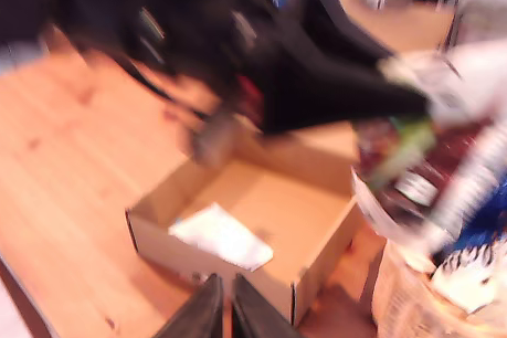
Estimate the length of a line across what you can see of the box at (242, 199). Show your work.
Real size ≈ 20.5 cm
Edges: (179, 166), (343, 252)
Size in pixels = sqrt((343 - 179)^2 + (252 - 166)^2) = 185 px
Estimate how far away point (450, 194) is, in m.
0.251
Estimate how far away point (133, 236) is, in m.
0.539
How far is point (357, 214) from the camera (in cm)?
53.4
